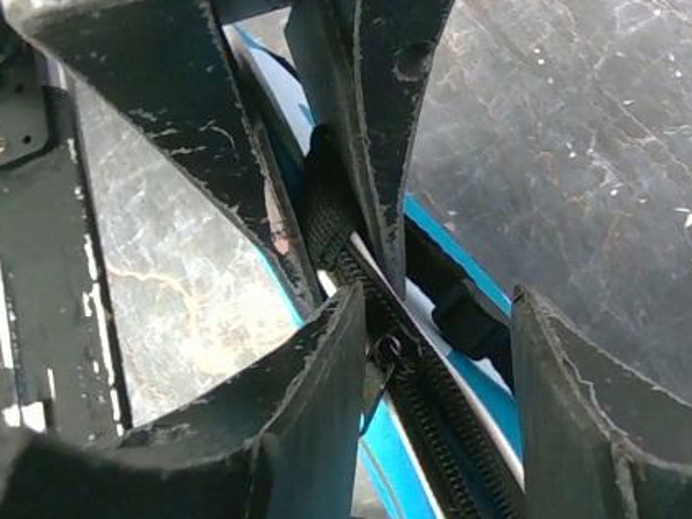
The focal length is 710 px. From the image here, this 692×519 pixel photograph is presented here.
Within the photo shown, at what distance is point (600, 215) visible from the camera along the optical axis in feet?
1.21

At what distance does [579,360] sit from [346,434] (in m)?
0.04

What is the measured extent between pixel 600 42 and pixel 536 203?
0.10 m

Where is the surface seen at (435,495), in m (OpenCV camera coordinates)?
(0.020, 0.050, 0.154)

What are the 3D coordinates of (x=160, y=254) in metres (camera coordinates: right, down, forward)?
(-0.110, -0.004, 0.451)

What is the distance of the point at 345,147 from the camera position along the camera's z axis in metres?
0.15

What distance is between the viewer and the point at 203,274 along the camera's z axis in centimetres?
43.8

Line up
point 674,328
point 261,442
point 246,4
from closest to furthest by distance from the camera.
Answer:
point 261,442 < point 246,4 < point 674,328

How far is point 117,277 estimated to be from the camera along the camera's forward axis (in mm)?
457

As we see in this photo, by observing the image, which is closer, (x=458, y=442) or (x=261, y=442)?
(x=261, y=442)

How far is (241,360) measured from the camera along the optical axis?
0.42 meters

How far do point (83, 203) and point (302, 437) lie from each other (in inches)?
16.87

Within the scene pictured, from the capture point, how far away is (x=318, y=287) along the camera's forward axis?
0.540 feet

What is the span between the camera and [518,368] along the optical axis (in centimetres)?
13.1

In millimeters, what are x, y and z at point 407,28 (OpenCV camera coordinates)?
(11, -39, 117)

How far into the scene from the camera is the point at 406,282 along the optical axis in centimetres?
18.8

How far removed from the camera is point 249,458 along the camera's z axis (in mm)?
66

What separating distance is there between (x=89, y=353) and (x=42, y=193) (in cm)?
11.2

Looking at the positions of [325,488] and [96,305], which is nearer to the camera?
[325,488]

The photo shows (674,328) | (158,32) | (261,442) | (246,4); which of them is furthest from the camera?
(674,328)

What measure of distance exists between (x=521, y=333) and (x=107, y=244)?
38.4 centimetres

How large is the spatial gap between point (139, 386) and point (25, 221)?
13.7cm

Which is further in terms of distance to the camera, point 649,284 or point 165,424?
point 649,284
